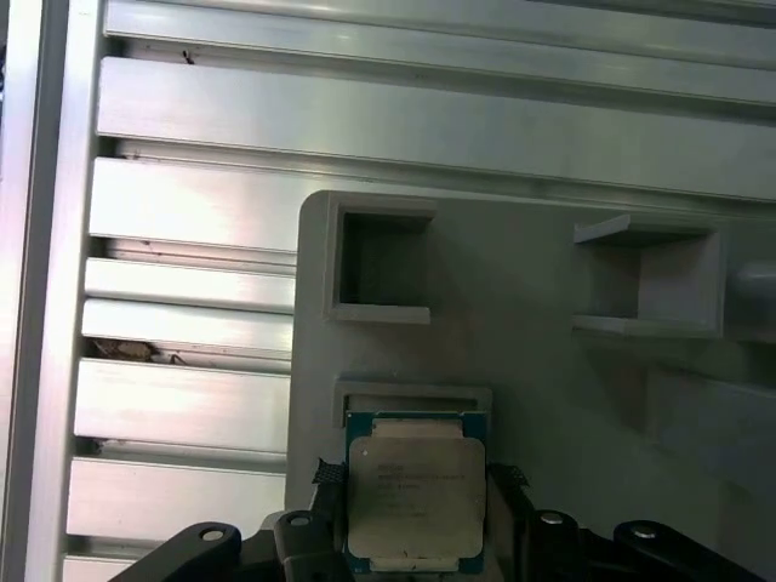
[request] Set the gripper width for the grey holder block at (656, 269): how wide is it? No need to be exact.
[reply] 2 inches
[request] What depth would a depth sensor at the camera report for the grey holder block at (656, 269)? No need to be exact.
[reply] 7 inches
